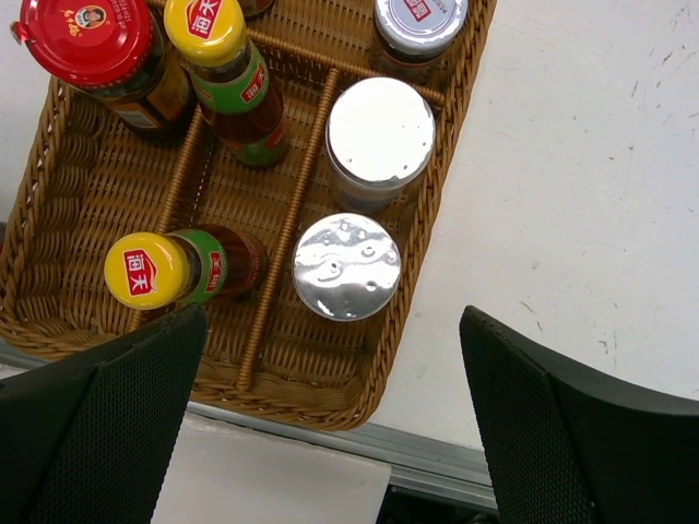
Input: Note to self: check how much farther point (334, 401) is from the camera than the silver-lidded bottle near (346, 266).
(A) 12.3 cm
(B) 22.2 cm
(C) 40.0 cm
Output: A
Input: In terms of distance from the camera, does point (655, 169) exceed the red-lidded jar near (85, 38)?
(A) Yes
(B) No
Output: A
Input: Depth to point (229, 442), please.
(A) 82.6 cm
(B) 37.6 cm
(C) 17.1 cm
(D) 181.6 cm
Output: B
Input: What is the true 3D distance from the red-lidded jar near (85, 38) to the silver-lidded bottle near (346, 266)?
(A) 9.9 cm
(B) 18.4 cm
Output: B
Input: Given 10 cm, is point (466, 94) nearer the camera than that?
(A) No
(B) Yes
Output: A
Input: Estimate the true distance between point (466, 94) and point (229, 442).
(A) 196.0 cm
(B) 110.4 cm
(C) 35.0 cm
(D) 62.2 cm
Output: C
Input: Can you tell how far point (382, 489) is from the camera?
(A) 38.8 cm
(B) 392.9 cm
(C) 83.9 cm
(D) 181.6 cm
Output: A
